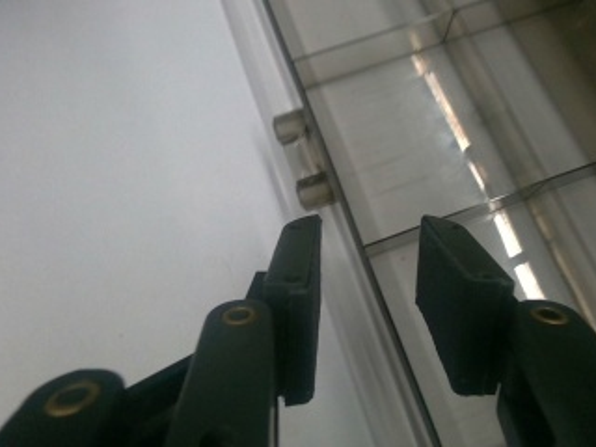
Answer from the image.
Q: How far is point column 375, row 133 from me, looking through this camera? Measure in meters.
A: Depth: 0.155 meters.
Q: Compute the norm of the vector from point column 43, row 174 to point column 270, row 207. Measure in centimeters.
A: Approximately 8.7 centimeters.
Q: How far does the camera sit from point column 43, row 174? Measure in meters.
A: That's 0.159 meters.
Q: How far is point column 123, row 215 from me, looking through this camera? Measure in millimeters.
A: I'd estimate 152 millimeters.
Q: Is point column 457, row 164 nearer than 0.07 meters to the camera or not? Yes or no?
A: no
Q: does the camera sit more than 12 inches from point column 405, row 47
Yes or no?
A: no
